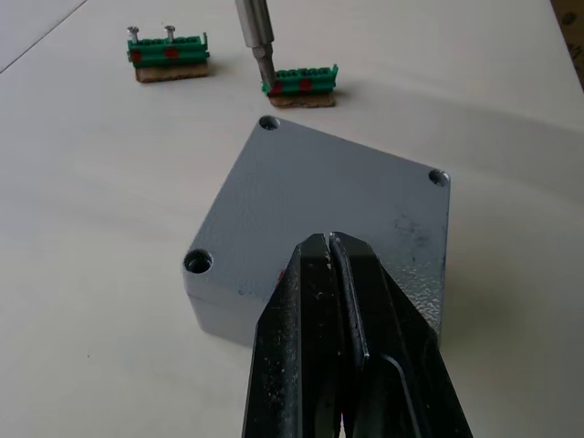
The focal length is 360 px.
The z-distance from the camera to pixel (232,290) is 0.09 meters.
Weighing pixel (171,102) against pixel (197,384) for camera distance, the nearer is pixel (197,384).
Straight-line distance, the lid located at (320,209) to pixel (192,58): 0.14 meters.
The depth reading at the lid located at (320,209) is 0.11 meters.
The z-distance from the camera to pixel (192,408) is 0.11 meters.
